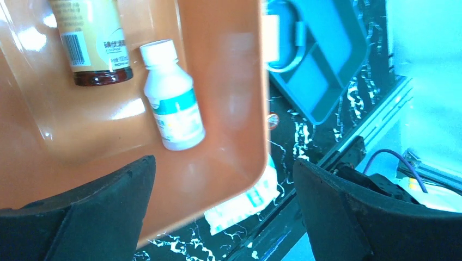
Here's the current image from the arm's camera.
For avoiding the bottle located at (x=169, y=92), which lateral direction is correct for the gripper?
right
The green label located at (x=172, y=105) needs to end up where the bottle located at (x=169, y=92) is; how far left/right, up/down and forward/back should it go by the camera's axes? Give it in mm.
left: 2, then up: 11, then back: 4
